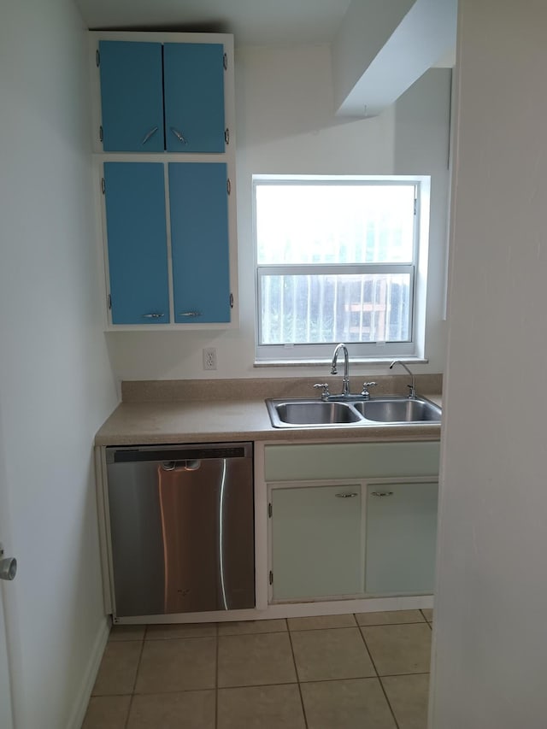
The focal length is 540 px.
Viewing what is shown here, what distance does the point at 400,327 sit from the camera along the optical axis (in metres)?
2.99

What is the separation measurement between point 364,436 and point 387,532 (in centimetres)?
47

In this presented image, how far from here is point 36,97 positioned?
62.9 inches

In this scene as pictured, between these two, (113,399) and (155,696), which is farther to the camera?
(113,399)

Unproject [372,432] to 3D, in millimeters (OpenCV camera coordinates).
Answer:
(422, 289, 2295)

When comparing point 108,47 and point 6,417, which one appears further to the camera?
point 108,47

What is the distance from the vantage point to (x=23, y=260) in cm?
146

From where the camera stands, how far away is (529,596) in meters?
0.98

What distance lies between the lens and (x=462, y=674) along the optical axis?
121cm

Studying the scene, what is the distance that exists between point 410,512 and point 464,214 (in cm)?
162

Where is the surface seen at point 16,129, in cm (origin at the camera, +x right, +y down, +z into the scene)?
(-69, -63, 143)

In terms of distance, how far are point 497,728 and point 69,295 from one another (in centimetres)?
173

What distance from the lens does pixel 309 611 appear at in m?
2.46

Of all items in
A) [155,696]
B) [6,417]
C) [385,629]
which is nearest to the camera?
[6,417]

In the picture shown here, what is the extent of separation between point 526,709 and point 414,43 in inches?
75.9

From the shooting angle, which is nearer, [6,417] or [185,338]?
[6,417]

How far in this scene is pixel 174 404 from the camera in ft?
8.93

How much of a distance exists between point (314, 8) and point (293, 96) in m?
0.46

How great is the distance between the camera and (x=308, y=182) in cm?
282

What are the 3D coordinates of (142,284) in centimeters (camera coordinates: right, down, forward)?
(-59, -36, 242)

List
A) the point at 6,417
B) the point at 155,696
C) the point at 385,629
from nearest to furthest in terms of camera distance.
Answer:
the point at 6,417 < the point at 155,696 < the point at 385,629

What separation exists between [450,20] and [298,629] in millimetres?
2384

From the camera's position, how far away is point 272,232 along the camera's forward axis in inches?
112
